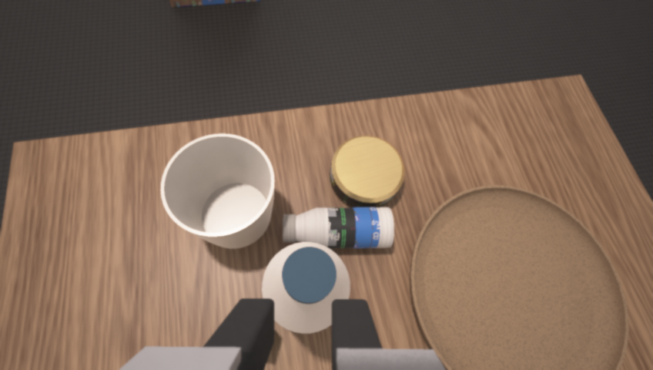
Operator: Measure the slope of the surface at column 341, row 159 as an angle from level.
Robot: 0 deg.
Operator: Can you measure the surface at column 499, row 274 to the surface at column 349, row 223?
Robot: 18.3 cm.
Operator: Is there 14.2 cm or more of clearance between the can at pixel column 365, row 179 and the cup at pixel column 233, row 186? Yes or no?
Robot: No.
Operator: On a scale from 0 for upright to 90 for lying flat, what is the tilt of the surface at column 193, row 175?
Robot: 6 deg.
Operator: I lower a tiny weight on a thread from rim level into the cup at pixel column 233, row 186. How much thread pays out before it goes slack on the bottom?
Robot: 9.4 cm.
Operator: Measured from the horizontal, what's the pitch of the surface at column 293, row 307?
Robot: 65 deg.
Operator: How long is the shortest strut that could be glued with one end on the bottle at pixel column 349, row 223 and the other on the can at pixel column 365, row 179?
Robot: 0.4 cm.
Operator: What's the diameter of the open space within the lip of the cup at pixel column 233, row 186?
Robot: 9.3 cm.
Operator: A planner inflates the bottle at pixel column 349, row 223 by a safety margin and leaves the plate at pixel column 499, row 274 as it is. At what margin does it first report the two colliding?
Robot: 2.5 cm.
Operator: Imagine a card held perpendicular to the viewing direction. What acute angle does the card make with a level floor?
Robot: 23 deg.
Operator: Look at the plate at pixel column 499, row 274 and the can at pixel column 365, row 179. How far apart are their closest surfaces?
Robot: 4.5 cm.
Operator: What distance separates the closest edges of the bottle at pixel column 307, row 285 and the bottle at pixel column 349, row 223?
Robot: 2.1 cm.
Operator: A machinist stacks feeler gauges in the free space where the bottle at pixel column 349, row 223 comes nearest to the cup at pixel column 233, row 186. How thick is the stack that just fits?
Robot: 1.3 cm.
